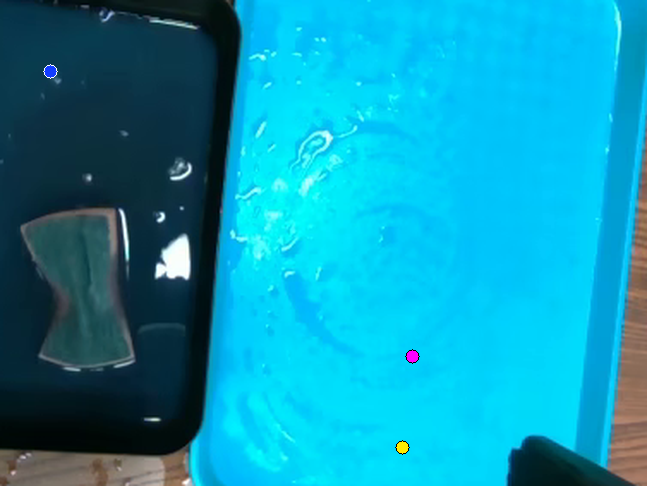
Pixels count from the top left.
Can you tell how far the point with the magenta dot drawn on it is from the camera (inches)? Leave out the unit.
15.7
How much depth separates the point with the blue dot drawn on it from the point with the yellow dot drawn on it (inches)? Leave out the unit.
3.0
